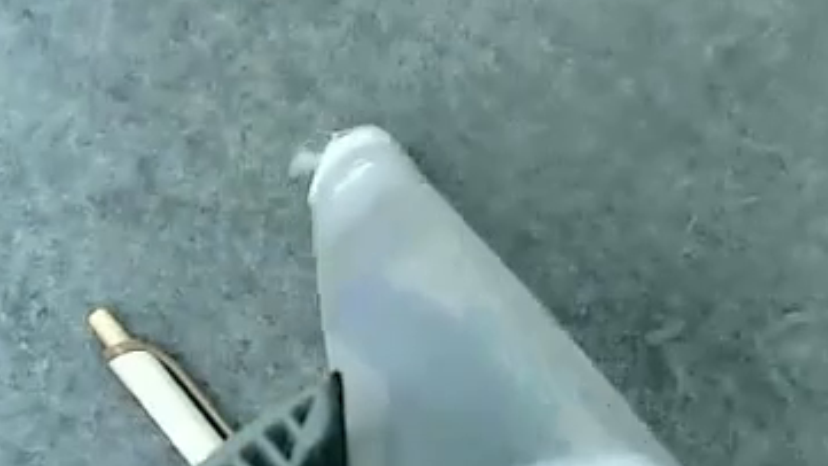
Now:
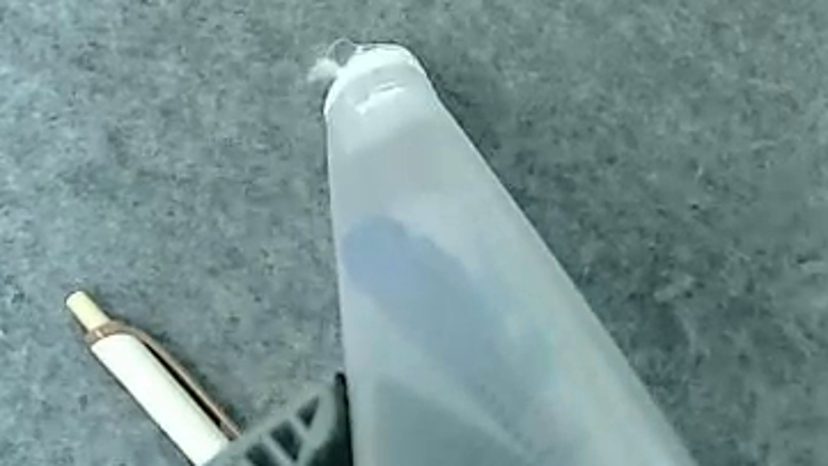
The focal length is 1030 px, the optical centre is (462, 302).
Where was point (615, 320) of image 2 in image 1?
[608, 360]
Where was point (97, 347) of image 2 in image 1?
[115, 363]
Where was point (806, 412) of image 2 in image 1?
[786, 454]
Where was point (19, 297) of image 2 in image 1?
[43, 312]
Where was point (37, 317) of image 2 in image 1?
[59, 332]
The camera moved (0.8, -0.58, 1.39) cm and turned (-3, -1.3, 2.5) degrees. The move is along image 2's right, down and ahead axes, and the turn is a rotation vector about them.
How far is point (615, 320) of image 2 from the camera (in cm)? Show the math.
Same point in image 1: (608, 360)
Lens distortion: small
Corrected for the turn = (608, 360) rotated by (3, 1.3, -2.5) degrees = (633, 299)
Disparity in y = 299 − 320 = -21 px
Pixels from centre = 299 − 302 = -3 px
Depth = (focal length × move down − pixels from centre × move ahead) ÷ disparity = (1030 × (-0.58) − (-3) × 1.39) ÷ (-21) = (-597.4 − (-4.17)) ÷ (-21) = -593.23 ÷ (-21) = 28.2 cm
